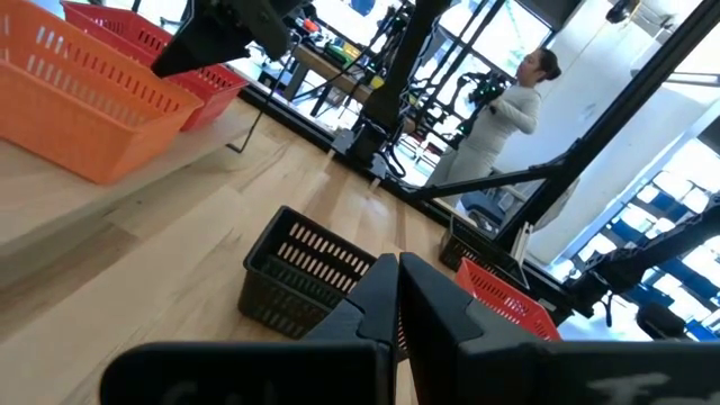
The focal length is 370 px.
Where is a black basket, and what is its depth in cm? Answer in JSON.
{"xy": [456, 249], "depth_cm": 61.7}
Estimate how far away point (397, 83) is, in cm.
66.2
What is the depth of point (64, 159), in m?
0.25
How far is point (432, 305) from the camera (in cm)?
7.2
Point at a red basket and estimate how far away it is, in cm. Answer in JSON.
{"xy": [488, 288], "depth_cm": 54.6}
